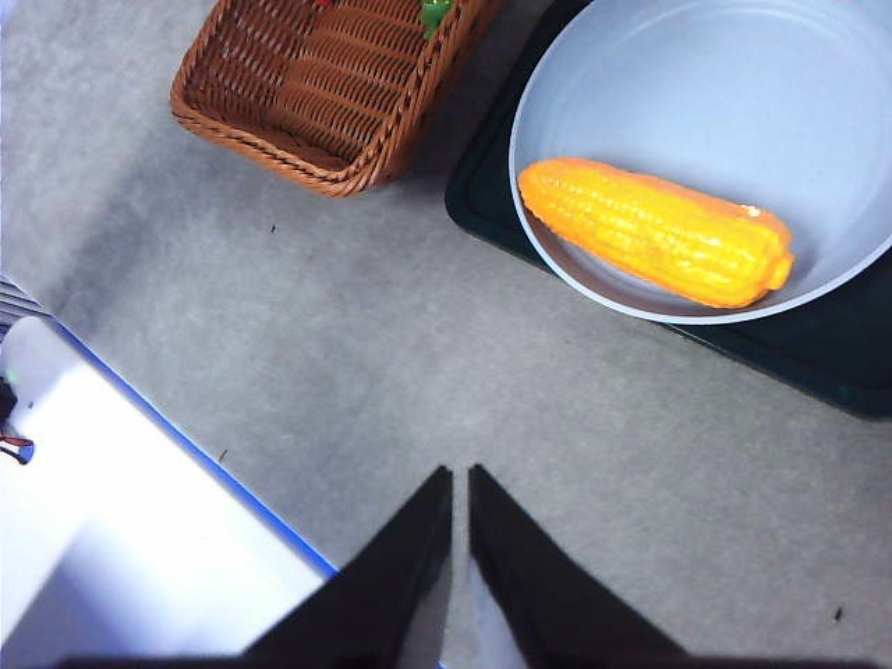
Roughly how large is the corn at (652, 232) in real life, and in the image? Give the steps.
Actual span ~ 13.1 cm
Edge pixels: (522, 192), (787, 273)
Apparent span = sqrt((787 - 522)**2 + (273 - 192)**2) = 277 px
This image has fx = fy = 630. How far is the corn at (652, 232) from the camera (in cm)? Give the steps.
Distance = focal length * actual span / apparent span = 630 * 13.1 / 277 = 29.8 cm
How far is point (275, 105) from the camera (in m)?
0.456
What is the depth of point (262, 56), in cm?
45.1
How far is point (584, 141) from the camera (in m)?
0.355
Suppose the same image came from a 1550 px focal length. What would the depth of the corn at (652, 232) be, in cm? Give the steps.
Distance = focal length * actual span / apparent span = 1550 * 13.1 / 277 = 73.3 cm
